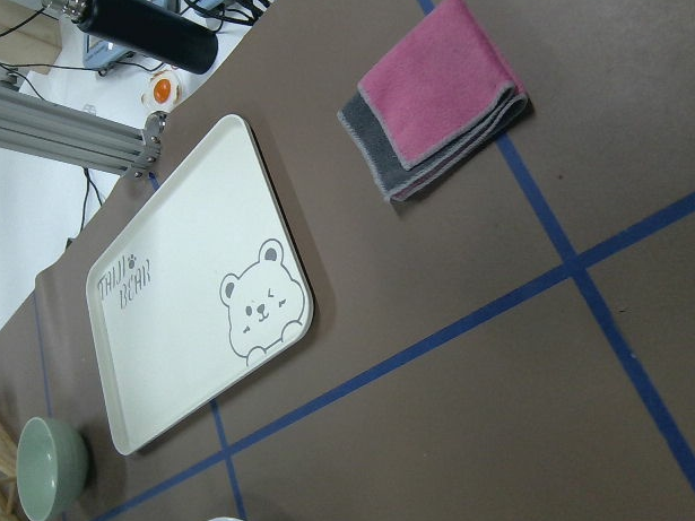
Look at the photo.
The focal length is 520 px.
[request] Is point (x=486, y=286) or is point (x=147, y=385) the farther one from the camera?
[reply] point (x=147, y=385)
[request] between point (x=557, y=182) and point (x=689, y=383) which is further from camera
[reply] point (x=557, y=182)
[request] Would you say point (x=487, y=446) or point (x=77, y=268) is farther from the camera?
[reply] point (x=77, y=268)
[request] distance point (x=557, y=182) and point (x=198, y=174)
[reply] 0.414 m
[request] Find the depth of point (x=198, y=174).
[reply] 0.612 m
